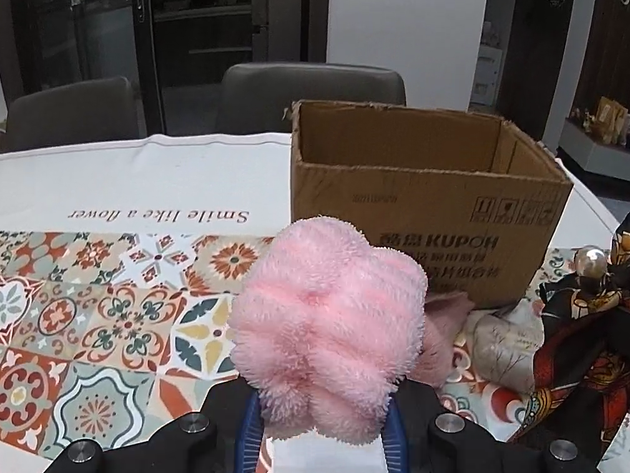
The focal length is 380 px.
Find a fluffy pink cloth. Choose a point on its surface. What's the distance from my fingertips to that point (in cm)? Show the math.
Where the fingertips would meet: pixel (320, 354), depth ~ 13.1 cm
Fluffy pink cloth: pixel (329, 323), depth ~ 9.3 cm
Ahead = object depth - fingertip depth = 9.3 - 13.1 = -3.8 cm
Right of the fingertips ~ 0.2 cm
Down from the fingertips ~ -1.8 cm
Total distance = sqrt(ahead**2 + right**2 + down**2) = sqrt((-3.8)**2 + 0.2**2 + (-1.8)**2) = 4.2 cm
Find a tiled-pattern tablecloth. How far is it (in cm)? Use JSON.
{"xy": [45, 323], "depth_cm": 32.4}
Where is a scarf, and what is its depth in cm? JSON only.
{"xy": [585, 348], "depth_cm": 13.3}
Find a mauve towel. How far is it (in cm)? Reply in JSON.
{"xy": [441, 330], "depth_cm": 30.5}
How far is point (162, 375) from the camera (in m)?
0.30
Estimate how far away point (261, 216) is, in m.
0.48
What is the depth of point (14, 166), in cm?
60.4
